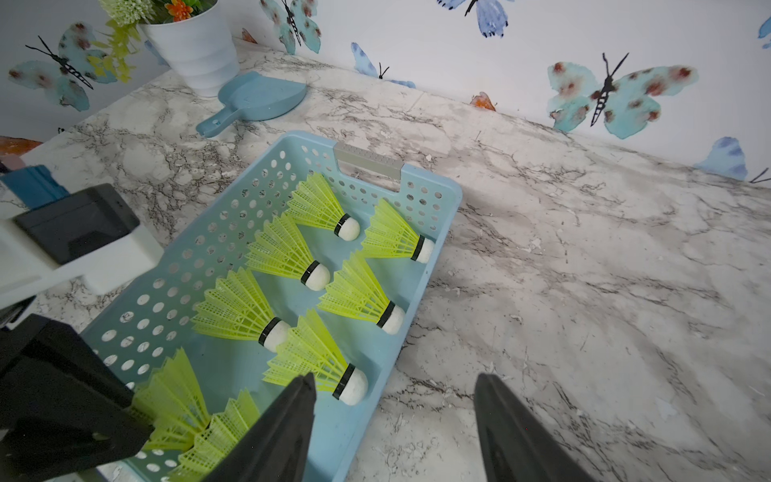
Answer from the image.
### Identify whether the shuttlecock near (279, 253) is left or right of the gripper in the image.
left

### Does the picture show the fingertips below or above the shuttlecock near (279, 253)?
below

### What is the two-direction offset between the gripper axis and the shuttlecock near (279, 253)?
left by 11.1 centimeters / down by 4.5 centimeters

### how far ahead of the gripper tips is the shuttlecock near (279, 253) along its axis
17.4 centimeters

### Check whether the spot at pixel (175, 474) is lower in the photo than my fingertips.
yes

